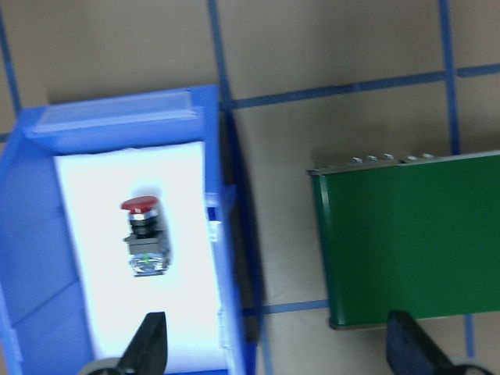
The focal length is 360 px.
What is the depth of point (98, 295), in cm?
41.0
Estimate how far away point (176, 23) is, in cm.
39.2
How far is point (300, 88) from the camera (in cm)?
39.6
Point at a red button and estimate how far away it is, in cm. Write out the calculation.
Position in the image: (141, 205)
Edges: (121, 207), (157, 202)
Apparent size = √((157 − 121)² + (207 − 202)²) = 36 px
Real size ≈ 3.5 cm
Distance = focal length × real size / apparent size = 360 × 3.5 / 36 = 35.0 cm
